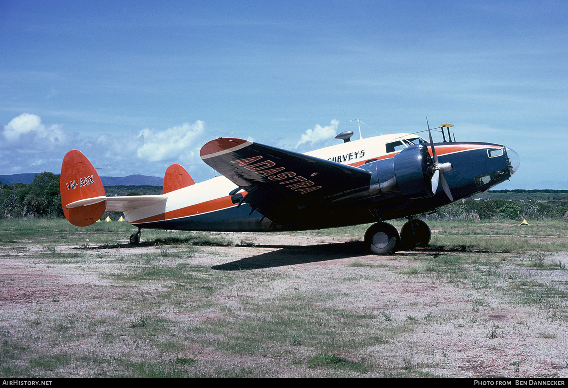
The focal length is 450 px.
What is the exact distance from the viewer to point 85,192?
54.4ft

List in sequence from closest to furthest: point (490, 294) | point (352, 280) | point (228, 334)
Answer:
1. point (228, 334)
2. point (490, 294)
3. point (352, 280)

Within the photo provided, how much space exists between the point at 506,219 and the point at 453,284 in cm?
3944

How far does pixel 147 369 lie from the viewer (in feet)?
15.1

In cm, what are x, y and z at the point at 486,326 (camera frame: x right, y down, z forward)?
(280, 182, 626)

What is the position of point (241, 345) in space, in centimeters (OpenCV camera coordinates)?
(-52, 182, 546)

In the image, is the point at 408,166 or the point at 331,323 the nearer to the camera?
the point at 331,323

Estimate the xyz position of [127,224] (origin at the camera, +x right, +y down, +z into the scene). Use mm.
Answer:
(-11434, 2248, 33094)

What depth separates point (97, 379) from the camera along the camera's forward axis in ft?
14.2

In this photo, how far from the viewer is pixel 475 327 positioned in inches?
244

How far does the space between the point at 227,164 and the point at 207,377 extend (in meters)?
8.28

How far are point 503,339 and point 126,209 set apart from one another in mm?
15845

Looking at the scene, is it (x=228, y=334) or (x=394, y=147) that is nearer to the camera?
(x=228, y=334)

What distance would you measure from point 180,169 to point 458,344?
15704mm

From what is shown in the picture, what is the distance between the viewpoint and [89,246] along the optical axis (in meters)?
17.3

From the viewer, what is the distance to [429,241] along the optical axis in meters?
17.4

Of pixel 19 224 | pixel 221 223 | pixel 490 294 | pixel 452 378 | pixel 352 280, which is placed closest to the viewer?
pixel 452 378

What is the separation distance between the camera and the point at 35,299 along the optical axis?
7.60 meters

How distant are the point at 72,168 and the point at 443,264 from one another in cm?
1339

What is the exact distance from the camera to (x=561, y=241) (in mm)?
19266

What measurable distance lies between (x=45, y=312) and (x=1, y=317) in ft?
1.83

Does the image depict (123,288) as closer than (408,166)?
Yes

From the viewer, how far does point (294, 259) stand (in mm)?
13812
